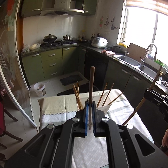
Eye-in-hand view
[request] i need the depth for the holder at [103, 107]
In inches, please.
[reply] 12
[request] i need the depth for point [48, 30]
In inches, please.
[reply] 58
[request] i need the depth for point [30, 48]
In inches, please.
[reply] 49
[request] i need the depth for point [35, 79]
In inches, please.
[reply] 61
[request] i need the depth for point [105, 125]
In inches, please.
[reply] 3
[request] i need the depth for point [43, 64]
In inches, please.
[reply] 57
